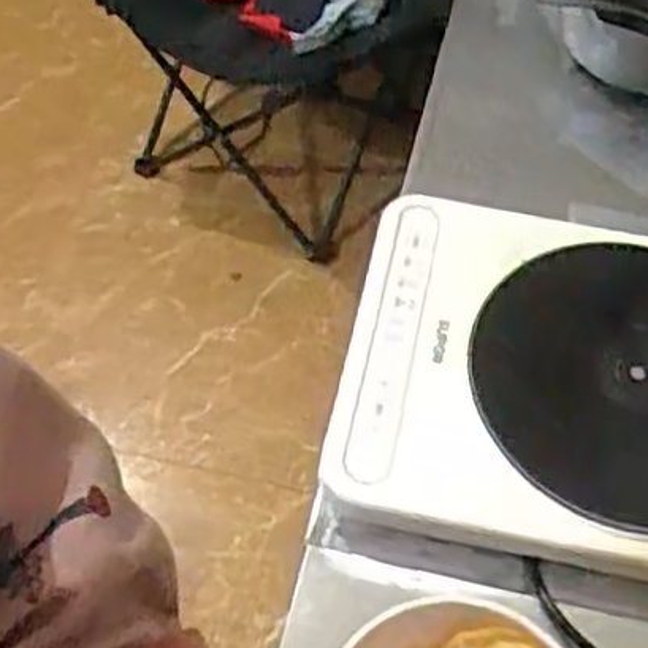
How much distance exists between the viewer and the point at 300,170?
1.686 m

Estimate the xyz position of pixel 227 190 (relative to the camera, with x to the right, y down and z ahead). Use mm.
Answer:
(-158, -219, 1671)

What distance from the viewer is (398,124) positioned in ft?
5.132

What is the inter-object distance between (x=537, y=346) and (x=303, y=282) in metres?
0.931

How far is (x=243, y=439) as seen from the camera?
1.462 m

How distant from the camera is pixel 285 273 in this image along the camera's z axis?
158.9 cm

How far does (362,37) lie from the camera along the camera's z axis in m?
1.441

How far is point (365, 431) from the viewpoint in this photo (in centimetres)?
62.4

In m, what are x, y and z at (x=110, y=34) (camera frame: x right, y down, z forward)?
(-0.404, -0.548, 1.920)

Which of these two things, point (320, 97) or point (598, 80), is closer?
point (598, 80)

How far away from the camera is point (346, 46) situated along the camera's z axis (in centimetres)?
145.8

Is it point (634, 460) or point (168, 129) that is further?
point (168, 129)

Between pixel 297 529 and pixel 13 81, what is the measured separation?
1.085 metres

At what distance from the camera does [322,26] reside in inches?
59.08

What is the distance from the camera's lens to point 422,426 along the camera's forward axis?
2.035 feet

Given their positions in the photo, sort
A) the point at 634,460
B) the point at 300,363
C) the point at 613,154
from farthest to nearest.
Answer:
the point at 300,363
the point at 613,154
the point at 634,460

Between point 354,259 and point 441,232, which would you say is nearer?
point 441,232

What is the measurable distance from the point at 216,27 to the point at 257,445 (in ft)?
2.066

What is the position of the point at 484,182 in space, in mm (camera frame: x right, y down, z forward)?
(122, -107, 765)

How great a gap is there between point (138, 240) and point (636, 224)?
1.049 meters

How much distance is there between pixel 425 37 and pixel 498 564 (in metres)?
0.929

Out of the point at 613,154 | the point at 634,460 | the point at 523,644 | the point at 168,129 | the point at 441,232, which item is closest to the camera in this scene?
the point at 523,644

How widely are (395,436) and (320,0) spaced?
1.090m
